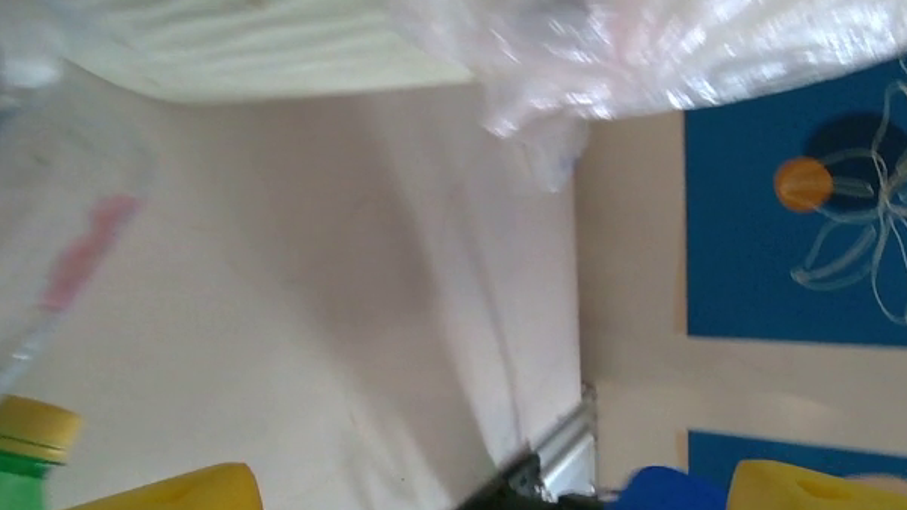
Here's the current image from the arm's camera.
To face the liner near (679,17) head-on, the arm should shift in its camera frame up.
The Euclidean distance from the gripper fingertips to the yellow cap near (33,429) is 18.8 cm.
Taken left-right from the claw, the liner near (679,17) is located 4.0 cm to the right.
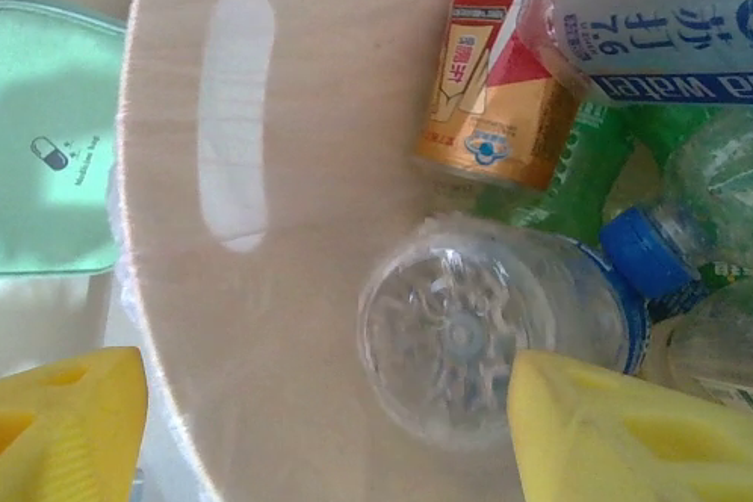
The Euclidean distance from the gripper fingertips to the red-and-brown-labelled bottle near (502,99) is 16.0 cm.
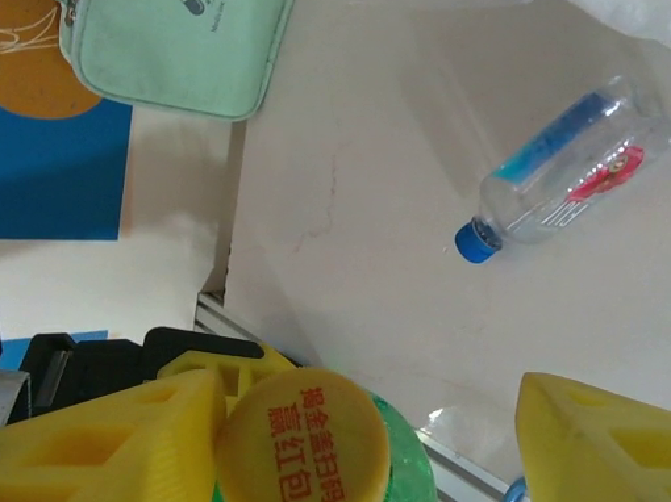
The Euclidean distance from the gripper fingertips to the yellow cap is 1.5 cm.
